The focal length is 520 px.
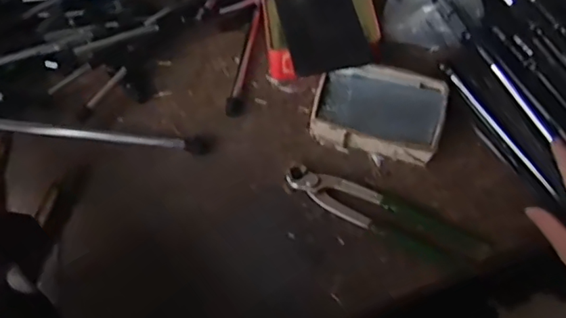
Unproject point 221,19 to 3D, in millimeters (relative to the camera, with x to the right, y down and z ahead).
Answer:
(-73, -164, 612)

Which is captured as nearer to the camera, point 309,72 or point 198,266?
point 198,266

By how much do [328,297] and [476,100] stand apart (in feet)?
0.829

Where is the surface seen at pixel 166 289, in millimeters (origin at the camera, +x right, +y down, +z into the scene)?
(-111, 125, 498)

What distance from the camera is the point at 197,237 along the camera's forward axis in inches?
19.99

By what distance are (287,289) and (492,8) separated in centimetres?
37.3

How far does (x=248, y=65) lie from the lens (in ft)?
1.920

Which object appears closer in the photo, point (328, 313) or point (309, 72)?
point (328, 313)

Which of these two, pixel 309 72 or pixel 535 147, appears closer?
pixel 535 147

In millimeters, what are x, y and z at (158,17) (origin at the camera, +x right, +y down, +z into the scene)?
(-136, -154, 569)

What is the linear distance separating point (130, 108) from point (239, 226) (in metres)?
0.181

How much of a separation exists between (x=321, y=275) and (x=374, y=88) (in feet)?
0.648

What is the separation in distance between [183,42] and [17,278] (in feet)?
1.094

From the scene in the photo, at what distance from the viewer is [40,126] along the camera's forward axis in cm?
52.6

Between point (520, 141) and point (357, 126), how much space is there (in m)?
0.160

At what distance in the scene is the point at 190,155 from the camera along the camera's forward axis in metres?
0.529

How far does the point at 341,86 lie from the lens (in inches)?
21.36

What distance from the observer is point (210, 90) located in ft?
1.897

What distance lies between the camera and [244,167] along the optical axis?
53.5cm

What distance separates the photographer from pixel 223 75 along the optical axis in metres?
0.585

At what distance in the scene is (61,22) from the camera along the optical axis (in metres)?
0.586
